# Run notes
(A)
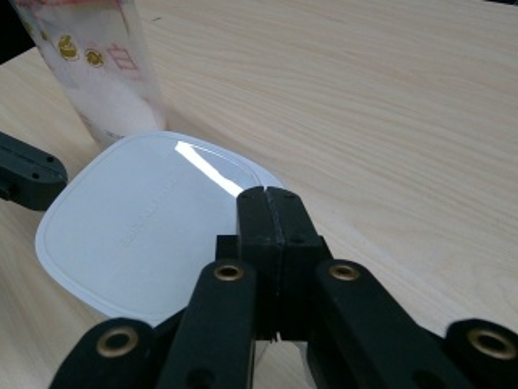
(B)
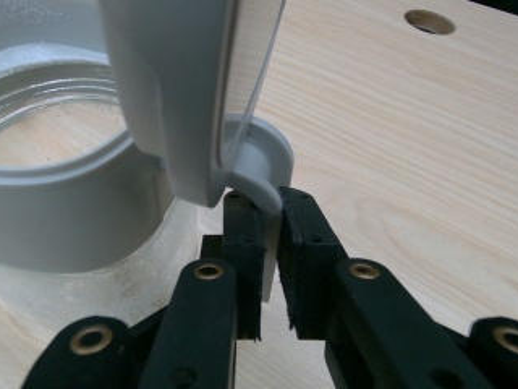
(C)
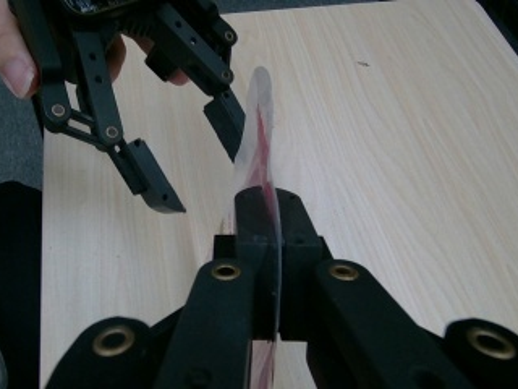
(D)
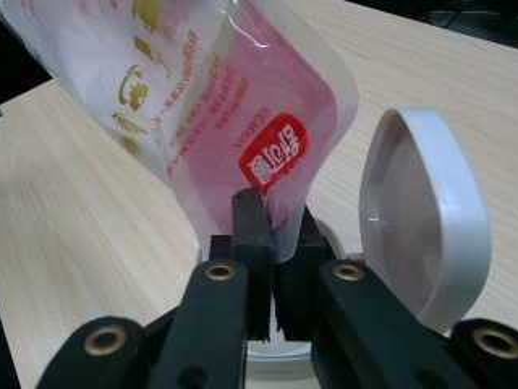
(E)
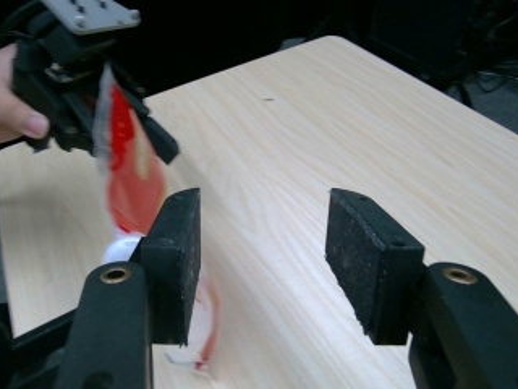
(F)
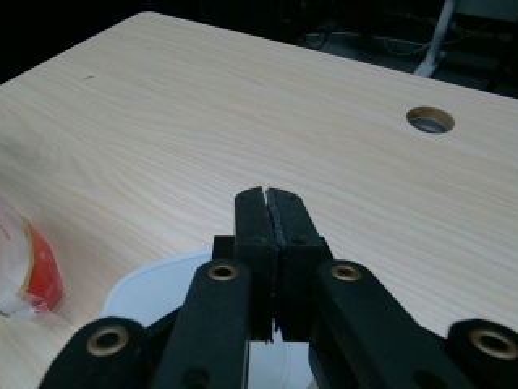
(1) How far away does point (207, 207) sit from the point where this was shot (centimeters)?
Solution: 33.1
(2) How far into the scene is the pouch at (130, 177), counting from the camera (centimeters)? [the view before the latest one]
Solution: 16.8
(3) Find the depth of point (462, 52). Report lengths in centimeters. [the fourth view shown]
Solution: 44.0
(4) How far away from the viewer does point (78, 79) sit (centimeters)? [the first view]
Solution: 21.3
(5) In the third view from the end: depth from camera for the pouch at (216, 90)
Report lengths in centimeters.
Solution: 11.5
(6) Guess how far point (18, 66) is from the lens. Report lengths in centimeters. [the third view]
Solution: 14.5
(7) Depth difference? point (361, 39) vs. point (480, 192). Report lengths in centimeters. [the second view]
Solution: 9.6
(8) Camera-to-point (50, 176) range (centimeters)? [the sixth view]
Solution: 36.5
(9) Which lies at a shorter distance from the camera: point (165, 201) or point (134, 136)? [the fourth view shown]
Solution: point (134, 136)
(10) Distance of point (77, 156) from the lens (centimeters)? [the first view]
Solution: 32.1
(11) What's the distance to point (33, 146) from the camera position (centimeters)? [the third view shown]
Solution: 98.4
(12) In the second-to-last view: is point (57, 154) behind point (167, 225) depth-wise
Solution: yes
